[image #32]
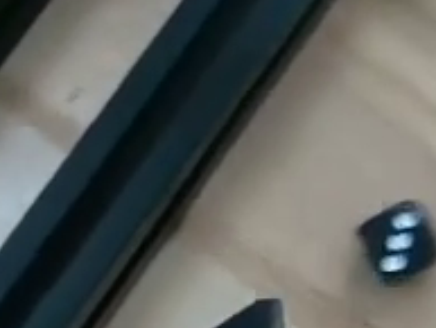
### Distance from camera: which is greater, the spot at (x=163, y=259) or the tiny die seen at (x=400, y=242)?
The spot at (x=163, y=259), by depth.

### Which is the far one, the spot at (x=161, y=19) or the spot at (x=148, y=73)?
The spot at (x=161, y=19) is the more distant one.

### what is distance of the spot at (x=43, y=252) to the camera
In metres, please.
The camera is 0.147 meters from the spot at (x=43, y=252).

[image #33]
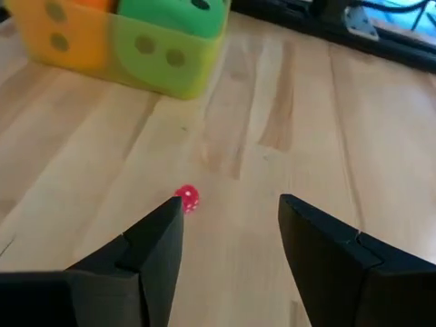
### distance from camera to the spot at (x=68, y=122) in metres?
Estimated at 0.230 meters.

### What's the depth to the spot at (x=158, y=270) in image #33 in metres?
Somewhere near 0.072 meters.

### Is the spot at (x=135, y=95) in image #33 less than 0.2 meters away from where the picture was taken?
No.

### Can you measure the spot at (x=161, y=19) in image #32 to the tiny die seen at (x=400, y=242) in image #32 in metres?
About 0.076 meters.

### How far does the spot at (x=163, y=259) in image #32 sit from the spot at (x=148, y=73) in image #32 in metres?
My estimate is 0.040 meters.

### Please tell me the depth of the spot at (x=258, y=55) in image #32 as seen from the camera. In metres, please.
Close to 0.145 meters.

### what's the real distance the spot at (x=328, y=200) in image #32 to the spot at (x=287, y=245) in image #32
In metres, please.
Around 0.013 meters.

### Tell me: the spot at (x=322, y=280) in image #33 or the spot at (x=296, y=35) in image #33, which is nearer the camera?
The spot at (x=322, y=280) in image #33, by the look of it.

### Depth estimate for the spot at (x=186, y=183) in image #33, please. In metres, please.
0.218 meters or so.

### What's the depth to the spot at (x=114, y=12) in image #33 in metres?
The depth is 0.237 meters.

